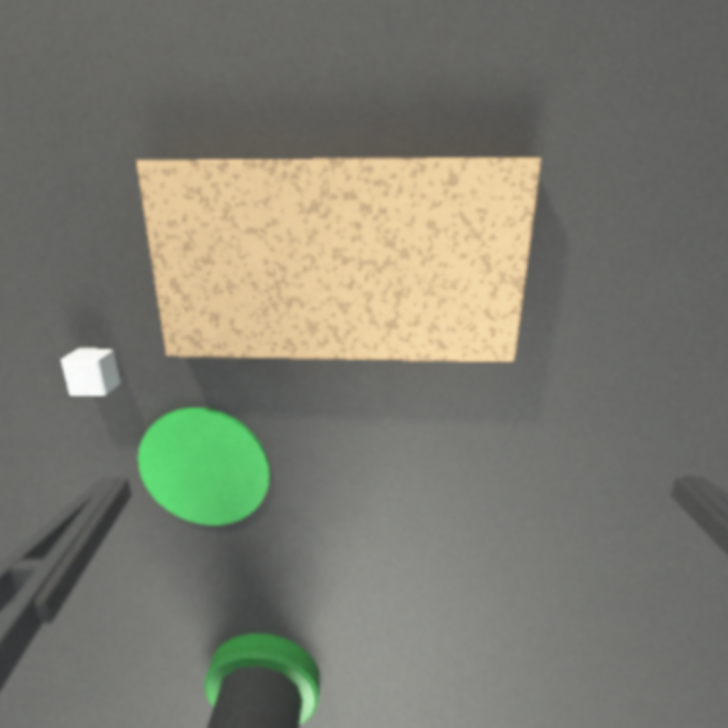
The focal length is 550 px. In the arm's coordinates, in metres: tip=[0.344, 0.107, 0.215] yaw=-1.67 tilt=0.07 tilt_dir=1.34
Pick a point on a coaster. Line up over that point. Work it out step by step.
Coaster: at (204, 465)
Going straight down, the gripper lands at: (392, 280)
Offset right in the picture ≈ -0.117 m
Offset up in the picture ≈ -0.123 m
Picture right, in the arm's axes = (cos(yaw), sin(yaw)) = (cos(-1.67), sin(-1.67)) = (-0.099, -0.995)
Picture up, in the arm's axes = (-sin(yaw), cos(yaw)) = (0.995, -0.099)
Move = offset right * picture right + offset up * picture up = -0.117 * (-0.099, -0.995) + (-0.123) * (0.995, -0.099) = (-0.111, 0.129) m
New position = tip + move = (0.344, 0.107) + (-0.111, 0.129) = (0.233, 0.236) m
Distance to move = sqrt((-0.111)^2 + 0.129^2) = 0.170 m
Already lined up (within 0.02 m)? 0.170 >= 0.02, so no
